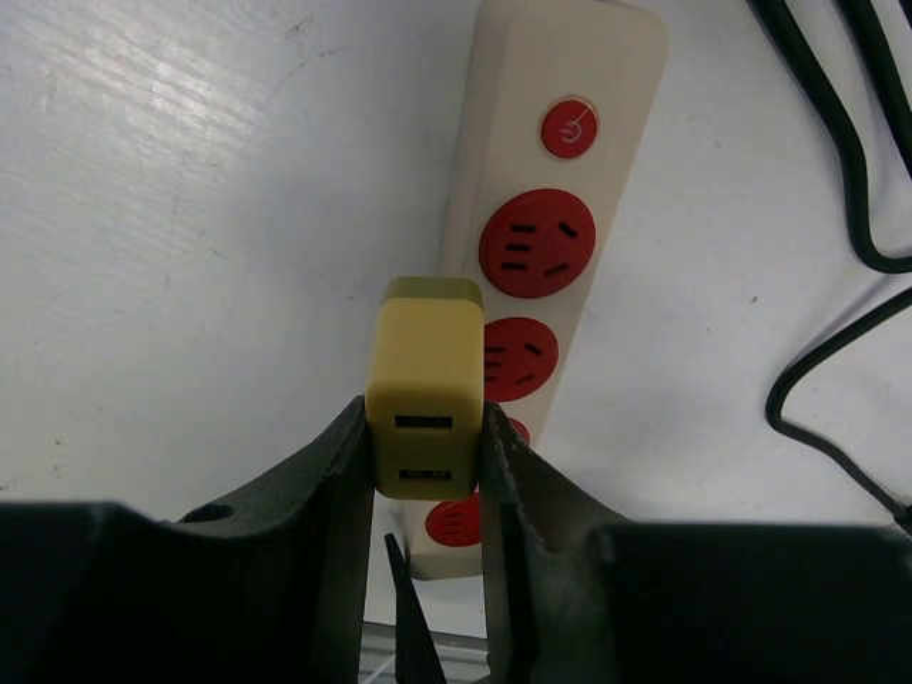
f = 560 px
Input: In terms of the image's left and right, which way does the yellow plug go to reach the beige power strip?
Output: right
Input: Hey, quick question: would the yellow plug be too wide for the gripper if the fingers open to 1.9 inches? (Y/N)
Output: N
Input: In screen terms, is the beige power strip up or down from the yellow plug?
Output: up
